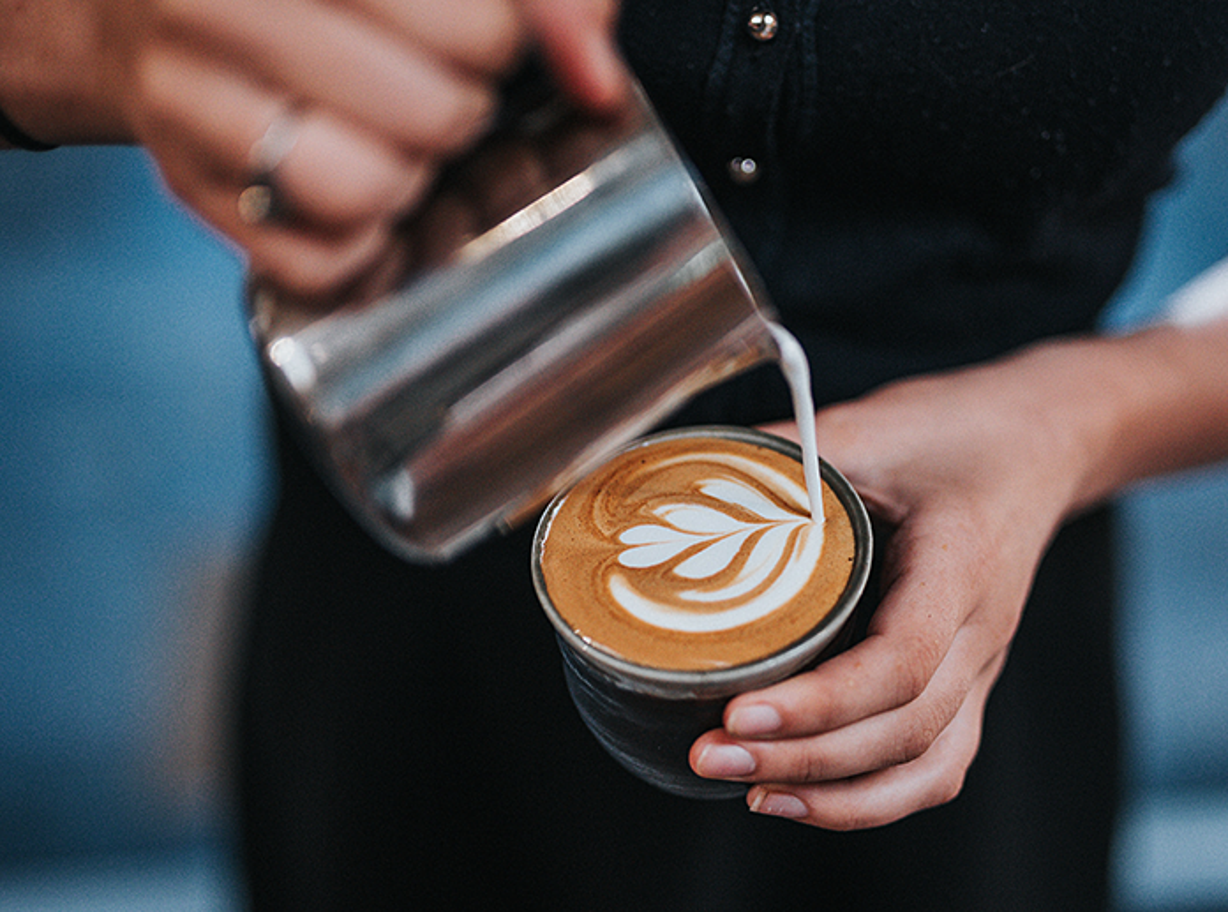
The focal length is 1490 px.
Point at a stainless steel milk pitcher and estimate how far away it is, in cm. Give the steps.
Position in the image: (517, 328)
Endpoints: (321, 466), (697, 191)
Size in the image = √((697 - 321)² + (466 - 191)²) = 466 px
Physical size ≈ 9.6 cm
Distance = focal length · physical size / size in the image = 1490 · 9.6 / 466 = 30.7 cm
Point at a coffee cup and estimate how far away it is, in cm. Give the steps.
Position in the image: (696, 586)
Endpoints: (590, 727), (798, 448)
Size in the image = √((798 - 590)² + (727 - 448)²) = 348 px
Physical size ≈ 9.0 cm
Distance = focal length · physical size / size in the image = 1490 · 9.0 / 348 = 38.5 cm
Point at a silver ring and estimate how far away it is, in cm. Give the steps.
Position in the image: (265, 171)
Endpoints: (253, 224), (286, 108)
Size in the image = √((286 - 253)² + (224 - 108)²) = 121 px
Physical size ≈ 2.3 cm
Distance = focal length · physical size / size in the image = 1490 · 2.3 / 121 = 28.3 cm
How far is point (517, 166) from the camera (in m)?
0.307
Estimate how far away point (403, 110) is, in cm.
27.6
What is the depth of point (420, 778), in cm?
51.5
